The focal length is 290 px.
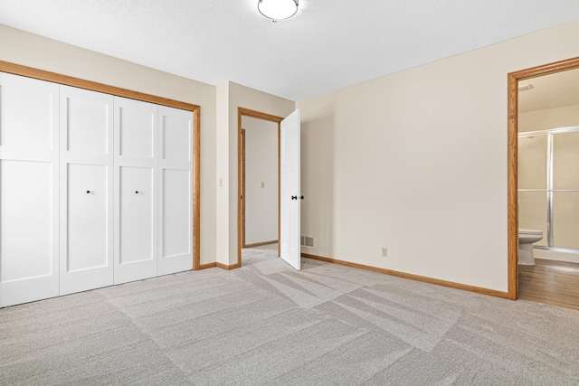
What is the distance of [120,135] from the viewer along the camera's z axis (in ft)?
10.3

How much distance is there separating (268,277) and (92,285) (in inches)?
70.2

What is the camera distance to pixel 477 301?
2627mm

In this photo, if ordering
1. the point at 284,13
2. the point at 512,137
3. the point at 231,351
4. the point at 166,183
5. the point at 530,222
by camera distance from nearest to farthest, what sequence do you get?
the point at 231,351 → the point at 284,13 → the point at 512,137 → the point at 166,183 → the point at 530,222

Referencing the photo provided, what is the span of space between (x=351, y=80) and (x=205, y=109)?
192 cm

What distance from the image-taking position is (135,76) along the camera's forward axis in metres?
3.23

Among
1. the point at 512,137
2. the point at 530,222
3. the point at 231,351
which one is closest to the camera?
the point at 231,351

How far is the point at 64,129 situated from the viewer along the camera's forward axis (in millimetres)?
2781

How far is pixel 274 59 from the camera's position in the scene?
10.2 ft

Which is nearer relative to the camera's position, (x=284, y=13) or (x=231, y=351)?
(x=231, y=351)

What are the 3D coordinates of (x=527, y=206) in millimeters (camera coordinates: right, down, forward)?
(3990, 227, 4918)

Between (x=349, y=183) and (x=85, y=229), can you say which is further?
(x=349, y=183)

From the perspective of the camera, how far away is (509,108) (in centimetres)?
271

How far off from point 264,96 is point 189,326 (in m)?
3.18

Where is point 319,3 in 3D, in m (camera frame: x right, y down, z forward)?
(0.22, -1.40, 2.17)

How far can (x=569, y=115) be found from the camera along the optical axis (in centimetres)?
452

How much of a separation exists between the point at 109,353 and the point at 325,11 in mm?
2781

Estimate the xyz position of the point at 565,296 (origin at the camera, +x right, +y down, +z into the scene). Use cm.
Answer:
(261, 98, 277)

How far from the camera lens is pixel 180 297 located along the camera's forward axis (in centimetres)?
272

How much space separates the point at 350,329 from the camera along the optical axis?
2.08 metres

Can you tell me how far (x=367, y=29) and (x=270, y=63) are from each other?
3.71ft

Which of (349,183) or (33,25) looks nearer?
(33,25)

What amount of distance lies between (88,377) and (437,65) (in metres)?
3.90
